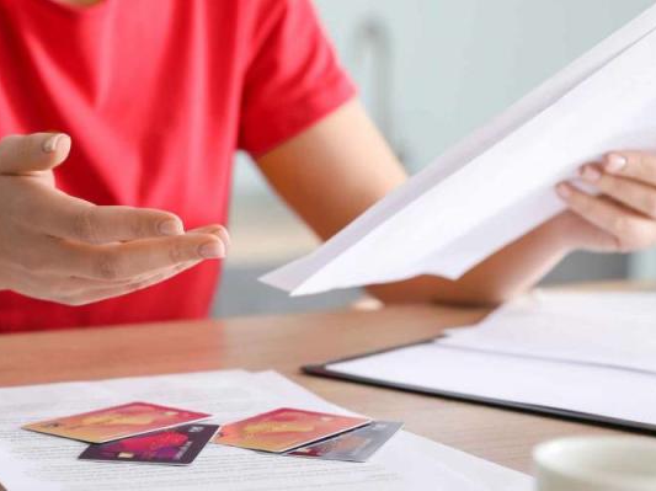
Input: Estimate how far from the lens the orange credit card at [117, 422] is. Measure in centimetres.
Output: 88.1 cm
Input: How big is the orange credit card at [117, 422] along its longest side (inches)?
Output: 3.7 in
